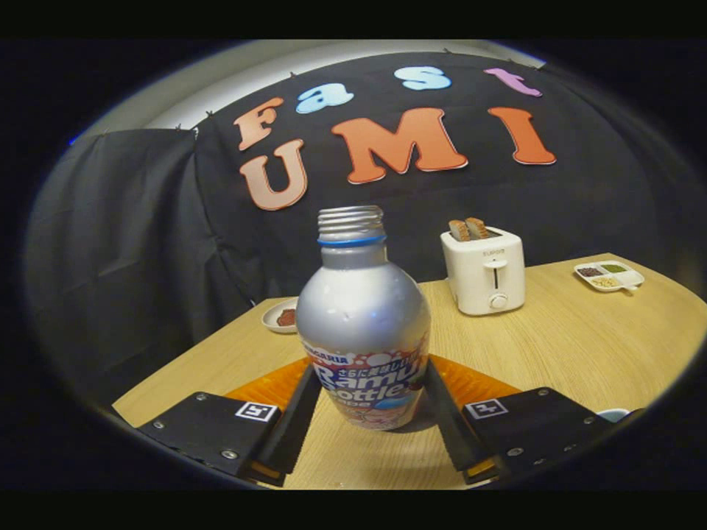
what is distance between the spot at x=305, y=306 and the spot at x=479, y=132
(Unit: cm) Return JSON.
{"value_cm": 78.5}
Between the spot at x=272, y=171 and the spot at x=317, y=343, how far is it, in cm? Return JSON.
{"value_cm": 94.4}
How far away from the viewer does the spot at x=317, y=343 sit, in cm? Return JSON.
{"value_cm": 9.9}
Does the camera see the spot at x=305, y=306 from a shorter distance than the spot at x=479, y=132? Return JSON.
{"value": true}
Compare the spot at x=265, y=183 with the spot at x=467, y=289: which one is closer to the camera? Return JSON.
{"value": "spot at x=467, y=289"}
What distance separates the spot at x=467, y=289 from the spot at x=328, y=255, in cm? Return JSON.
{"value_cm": 37.6}
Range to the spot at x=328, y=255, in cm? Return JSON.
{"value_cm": 10.4}
